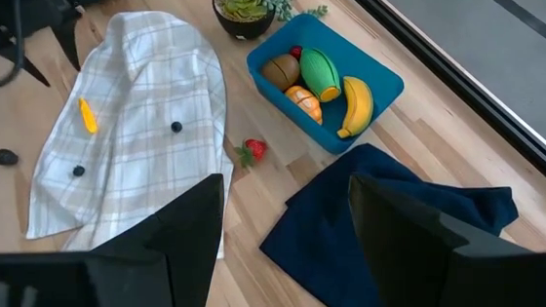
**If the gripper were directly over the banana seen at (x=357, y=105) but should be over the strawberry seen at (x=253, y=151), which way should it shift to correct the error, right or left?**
left

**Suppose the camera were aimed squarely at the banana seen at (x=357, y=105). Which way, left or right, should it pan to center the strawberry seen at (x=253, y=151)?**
left

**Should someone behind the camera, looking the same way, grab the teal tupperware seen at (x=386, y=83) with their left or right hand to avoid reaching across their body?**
right

